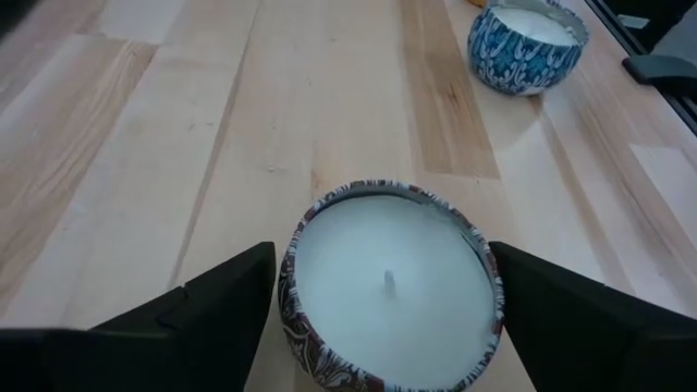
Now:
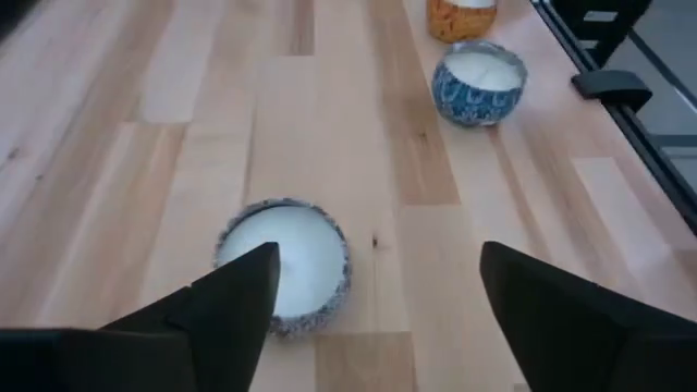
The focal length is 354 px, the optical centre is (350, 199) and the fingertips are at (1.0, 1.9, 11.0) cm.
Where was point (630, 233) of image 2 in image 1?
out of view
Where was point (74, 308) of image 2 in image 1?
out of view
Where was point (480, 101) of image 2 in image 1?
[533, 57]
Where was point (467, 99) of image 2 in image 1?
[516, 54]
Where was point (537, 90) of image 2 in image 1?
[585, 68]
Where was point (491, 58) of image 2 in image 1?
[540, 16]
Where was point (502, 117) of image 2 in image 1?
[551, 84]
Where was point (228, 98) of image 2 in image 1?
[216, 26]
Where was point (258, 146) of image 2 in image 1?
[247, 81]
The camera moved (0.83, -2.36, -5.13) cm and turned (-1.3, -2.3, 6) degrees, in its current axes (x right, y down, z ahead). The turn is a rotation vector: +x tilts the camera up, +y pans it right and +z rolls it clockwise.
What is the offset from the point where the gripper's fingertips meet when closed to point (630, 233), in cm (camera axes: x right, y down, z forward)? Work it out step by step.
Same point in image 1: out of view, so can't triangulate
Depth ≈ 20.7 cm
Right of the camera ≈ 16.6 cm
Down from the camera ≈ 2.0 cm
From the fingertips = (right, down, depth) − fingertips = (16.6, 2.0, 20.7) − (1.0, 1.9, 11.0) = (15.6, 0.1, 9.7) cm
Is that point where the fingertips would close? no
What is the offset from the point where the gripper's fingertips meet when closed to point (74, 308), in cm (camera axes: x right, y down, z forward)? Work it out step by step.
Same point in image 1: out of view, so can't triangulate
Depth ≈ 16.5 cm
Right of the camera ≈ -13.0 cm
Down from the camera ≈ 5.2 cm
From the fingertips = (right, down, depth) − fingertips = (-13.0, 5.2, 16.5) − (1.0, 1.9, 11.0) = (-14.0, 3.3, 5.5) cm
Is that point where the fingertips would close? no
